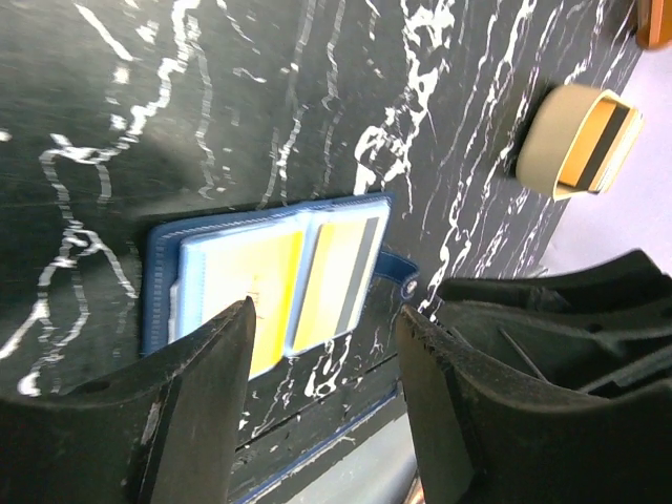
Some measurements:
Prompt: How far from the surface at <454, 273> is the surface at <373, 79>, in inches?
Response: 10.2 in

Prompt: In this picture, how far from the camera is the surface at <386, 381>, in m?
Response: 0.426 m

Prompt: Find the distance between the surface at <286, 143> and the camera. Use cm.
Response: 18.4 cm

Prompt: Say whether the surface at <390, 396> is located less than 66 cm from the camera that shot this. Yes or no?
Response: Yes

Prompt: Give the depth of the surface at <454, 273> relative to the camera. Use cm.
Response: 41.8 cm

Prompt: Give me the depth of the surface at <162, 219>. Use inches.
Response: 6.2 in

